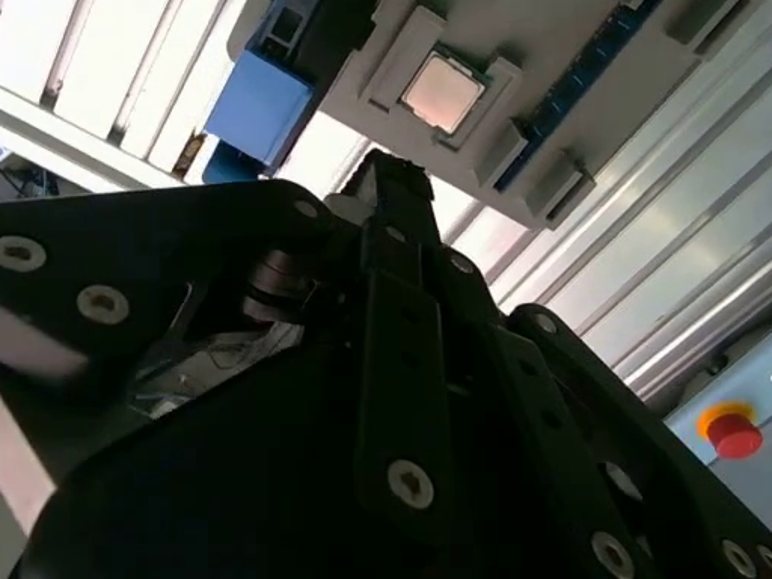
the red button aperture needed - 28 mm
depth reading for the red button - 375 mm
